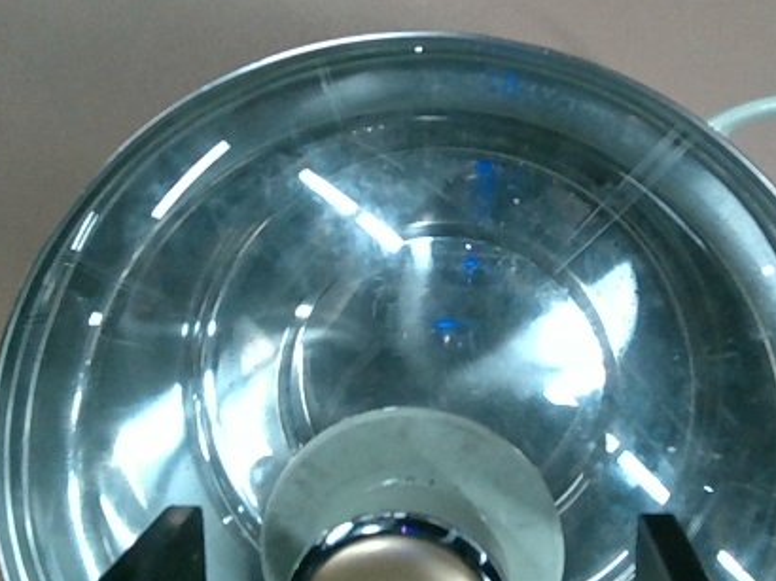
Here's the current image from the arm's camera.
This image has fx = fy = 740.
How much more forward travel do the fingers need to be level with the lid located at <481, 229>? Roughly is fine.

~11 cm

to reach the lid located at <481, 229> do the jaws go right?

Yep

